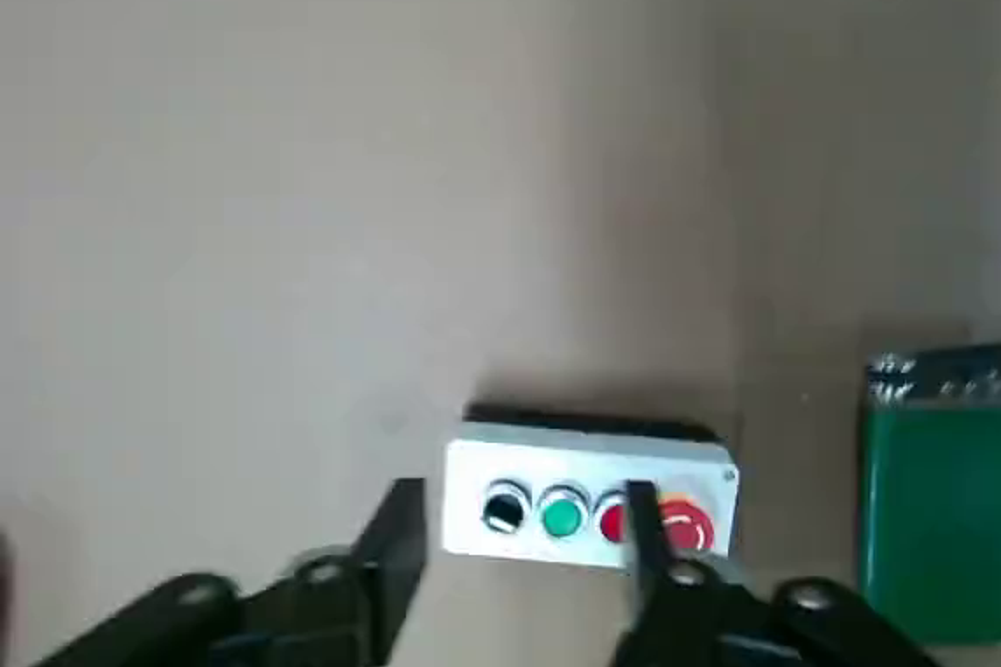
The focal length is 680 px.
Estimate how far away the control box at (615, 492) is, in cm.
39.9
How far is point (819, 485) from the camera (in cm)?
46.6
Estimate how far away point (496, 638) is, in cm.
48.3
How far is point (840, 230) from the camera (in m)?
0.439
